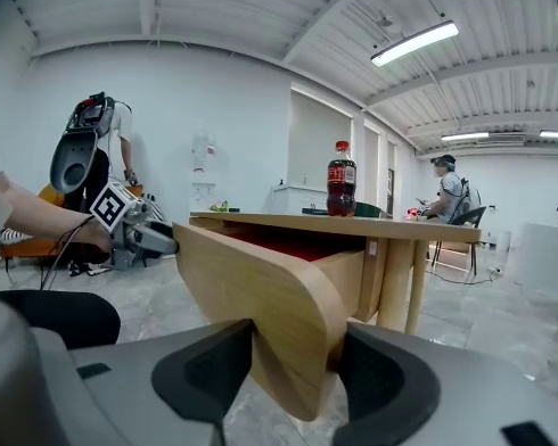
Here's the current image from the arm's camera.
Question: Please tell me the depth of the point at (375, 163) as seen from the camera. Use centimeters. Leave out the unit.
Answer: 368.4

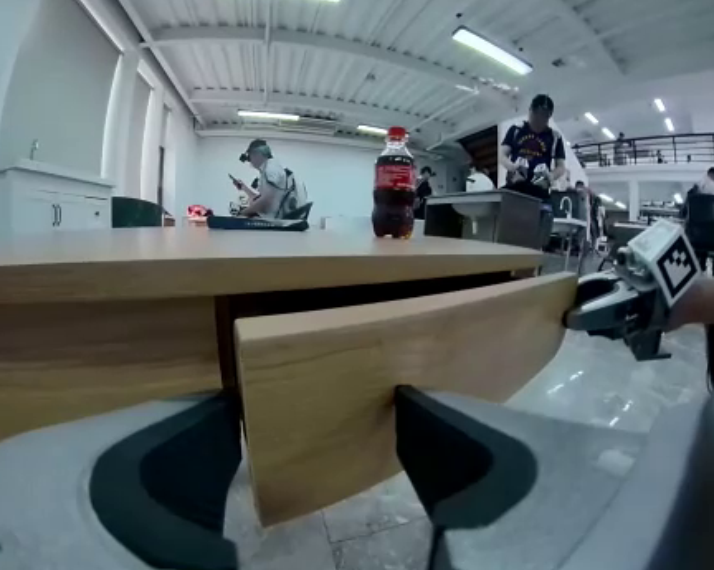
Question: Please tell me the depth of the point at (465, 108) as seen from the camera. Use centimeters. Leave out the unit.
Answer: 414.2

